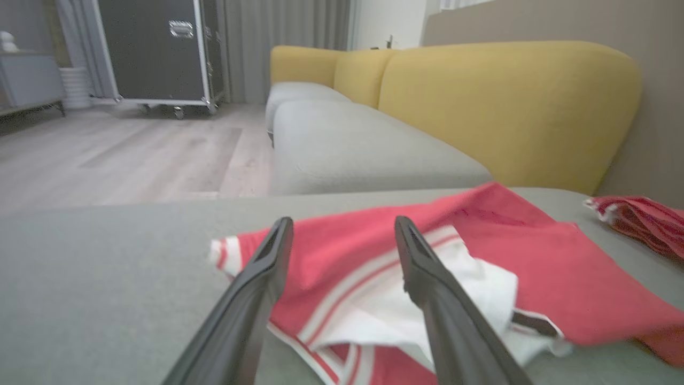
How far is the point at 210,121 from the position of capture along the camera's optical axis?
225.2cm

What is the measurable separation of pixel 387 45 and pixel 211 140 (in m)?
1.580

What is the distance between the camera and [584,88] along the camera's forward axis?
574mm

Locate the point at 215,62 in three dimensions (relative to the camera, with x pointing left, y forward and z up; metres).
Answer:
(1.212, 2.471, 1.354)

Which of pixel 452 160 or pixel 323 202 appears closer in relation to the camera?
pixel 323 202

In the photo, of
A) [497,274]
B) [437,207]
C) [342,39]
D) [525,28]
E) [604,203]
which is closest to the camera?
[497,274]

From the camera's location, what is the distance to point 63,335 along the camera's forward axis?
0.528 feet

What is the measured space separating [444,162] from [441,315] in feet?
2.175

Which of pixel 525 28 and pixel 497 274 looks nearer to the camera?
pixel 497 274

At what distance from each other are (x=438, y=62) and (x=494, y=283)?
108.5 cm

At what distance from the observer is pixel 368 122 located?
941 mm

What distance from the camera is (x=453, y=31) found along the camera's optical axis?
1393mm

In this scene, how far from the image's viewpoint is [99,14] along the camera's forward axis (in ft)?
5.712

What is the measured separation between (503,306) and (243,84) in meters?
3.611

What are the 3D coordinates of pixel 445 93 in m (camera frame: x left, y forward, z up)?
(-0.390, 0.971, 0.413)

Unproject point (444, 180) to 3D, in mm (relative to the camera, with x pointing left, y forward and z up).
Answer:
(-249, 629, 56)

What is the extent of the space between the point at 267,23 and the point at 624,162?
343.0 centimetres

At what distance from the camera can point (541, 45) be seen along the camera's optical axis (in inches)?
25.99

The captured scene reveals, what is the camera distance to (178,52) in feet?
6.525

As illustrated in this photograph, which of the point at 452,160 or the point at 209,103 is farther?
the point at 209,103

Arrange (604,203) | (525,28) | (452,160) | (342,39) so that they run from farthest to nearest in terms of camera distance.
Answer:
(342,39)
(525,28)
(452,160)
(604,203)

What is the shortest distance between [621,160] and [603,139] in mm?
103

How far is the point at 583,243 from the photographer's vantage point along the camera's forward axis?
23.7 centimetres
